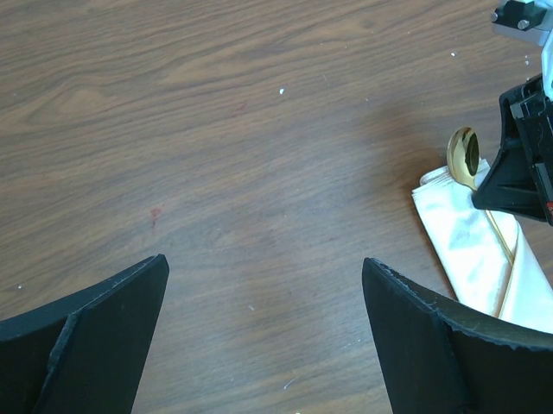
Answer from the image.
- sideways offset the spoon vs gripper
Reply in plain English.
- The lateral shift required before the jaws line up with the spoon is 17.3 cm right.
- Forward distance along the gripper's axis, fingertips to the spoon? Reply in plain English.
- For the fingertips to be even with the spoon, the arm must advance 15.3 cm.
